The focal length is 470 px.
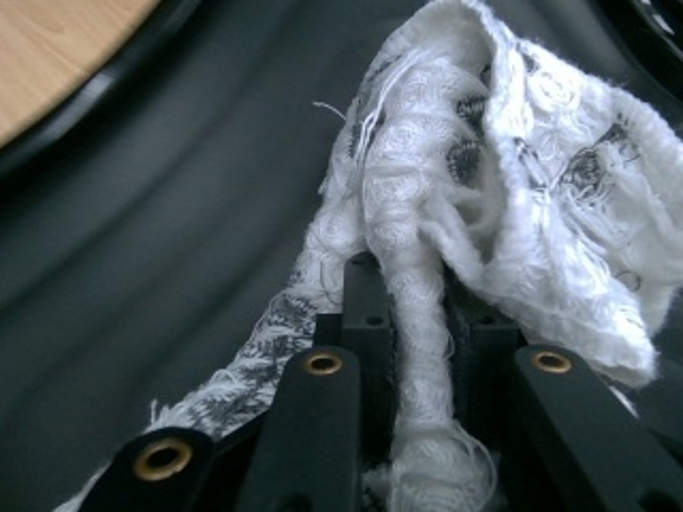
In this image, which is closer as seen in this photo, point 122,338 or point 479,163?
point 479,163

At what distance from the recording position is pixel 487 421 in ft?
0.254

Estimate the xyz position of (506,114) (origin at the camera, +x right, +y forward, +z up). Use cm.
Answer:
(3.3, 9.1, 2.9)

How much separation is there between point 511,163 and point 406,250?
2.6cm

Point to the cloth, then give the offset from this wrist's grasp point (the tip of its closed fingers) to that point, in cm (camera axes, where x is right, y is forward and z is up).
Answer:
[515, 182], offset (1.7, -2.6, 2.0)

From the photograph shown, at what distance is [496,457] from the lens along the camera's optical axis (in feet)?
0.253

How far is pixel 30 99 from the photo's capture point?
31.1 cm

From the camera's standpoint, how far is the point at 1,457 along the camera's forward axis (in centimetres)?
20.0

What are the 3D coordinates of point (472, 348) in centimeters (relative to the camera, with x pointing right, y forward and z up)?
(2.2, 7.6, -1.6)

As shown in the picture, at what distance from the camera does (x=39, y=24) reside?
35.0 centimetres

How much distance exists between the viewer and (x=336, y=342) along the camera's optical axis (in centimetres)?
8.3

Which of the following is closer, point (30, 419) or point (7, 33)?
point (30, 419)

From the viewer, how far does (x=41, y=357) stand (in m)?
0.219

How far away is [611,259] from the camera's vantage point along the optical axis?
9.1cm

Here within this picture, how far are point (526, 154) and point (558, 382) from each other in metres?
0.046

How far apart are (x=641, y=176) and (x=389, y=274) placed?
55mm

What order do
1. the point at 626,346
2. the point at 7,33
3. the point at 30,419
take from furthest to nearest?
the point at 7,33 > the point at 30,419 > the point at 626,346
